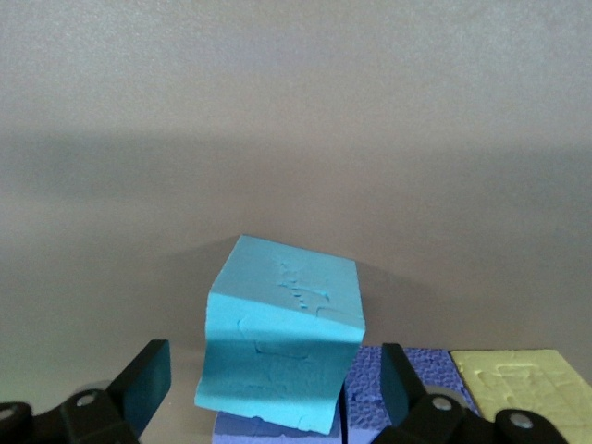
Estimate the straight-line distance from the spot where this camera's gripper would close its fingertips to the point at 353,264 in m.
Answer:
0.061

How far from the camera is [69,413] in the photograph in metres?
0.098

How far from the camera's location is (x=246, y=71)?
15.9cm

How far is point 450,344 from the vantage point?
0.665ft

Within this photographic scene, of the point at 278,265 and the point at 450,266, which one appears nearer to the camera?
the point at 278,265

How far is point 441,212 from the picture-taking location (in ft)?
0.576

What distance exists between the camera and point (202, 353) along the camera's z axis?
21.7cm

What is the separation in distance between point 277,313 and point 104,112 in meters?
0.126

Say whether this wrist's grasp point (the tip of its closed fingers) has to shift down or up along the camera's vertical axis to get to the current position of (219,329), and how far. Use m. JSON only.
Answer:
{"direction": "up", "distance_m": 0.022}

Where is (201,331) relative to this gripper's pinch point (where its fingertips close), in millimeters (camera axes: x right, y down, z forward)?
(-47, 0, 46)

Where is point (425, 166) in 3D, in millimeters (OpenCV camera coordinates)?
(59, -28, 168)

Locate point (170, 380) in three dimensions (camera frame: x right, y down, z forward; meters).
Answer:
(-0.055, 0.066, 0.152)

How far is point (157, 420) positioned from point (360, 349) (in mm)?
147

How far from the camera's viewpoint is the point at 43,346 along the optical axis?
0.223 meters

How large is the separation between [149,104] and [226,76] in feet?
0.128

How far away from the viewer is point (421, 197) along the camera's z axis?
0.570ft

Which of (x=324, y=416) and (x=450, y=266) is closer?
(x=324, y=416)

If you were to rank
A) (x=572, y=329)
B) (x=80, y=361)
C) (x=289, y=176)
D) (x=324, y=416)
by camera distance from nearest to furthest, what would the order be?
(x=324, y=416) → (x=289, y=176) → (x=572, y=329) → (x=80, y=361)

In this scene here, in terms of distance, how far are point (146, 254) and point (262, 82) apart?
0.110m

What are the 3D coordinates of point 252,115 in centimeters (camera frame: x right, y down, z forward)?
(-2.2, -5.1, 16.5)

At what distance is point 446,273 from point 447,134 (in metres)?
0.071

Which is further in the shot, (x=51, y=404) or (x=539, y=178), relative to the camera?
(x=51, y=404)

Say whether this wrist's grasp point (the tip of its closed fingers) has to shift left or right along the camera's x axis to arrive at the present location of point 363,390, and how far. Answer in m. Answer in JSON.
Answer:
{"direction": "right", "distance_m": 0.042}

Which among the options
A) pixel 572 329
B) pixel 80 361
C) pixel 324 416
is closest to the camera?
pixel 324 416

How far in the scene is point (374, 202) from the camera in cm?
17.6

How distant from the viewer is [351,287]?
162mm

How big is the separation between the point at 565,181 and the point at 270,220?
141 millimetres
